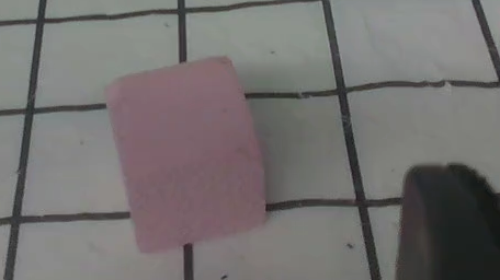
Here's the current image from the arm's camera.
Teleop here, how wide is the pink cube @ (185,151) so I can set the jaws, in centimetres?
4 cm
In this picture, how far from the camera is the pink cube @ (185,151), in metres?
0.25 m
